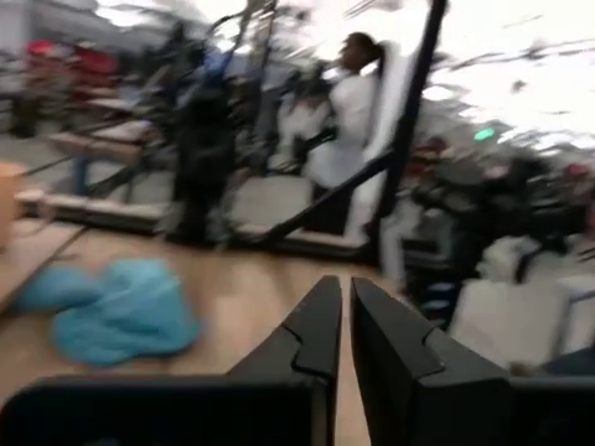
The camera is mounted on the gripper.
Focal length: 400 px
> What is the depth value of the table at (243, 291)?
60.9 cm
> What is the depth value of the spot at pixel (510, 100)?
439.7 cm
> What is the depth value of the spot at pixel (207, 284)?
60.8 cm
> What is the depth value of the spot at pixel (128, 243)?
70.2 cm
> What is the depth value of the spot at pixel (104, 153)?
164.9 cm
